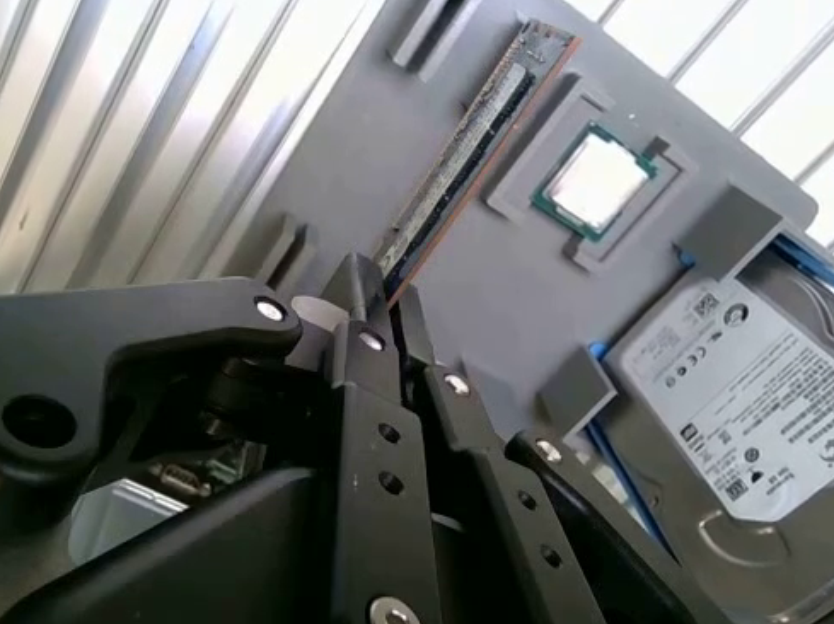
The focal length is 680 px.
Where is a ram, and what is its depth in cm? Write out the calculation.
Position in the image: (480, 142)
Edges: (385, 280), (555, 28)
Apparent size = sqrt((555 - 385)^2 + (280 - 28)^2) = 304 px
Actual size ≈ 6.1 cm
Distance from the camera = focal length * actual size / apparent size = 680 * 6.1 / 304 = 13.6 cm
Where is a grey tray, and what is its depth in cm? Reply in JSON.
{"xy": [362, 120], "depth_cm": 26.5}
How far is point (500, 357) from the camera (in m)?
0.321
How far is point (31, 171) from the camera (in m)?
0.278
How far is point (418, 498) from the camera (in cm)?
8.2
